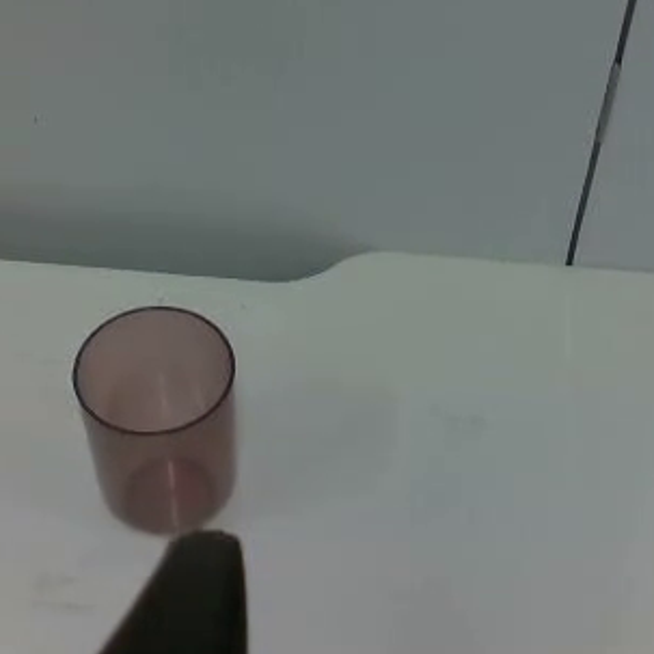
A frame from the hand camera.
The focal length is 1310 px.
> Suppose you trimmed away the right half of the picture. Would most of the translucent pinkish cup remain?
yes
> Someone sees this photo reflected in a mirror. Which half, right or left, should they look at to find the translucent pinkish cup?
right
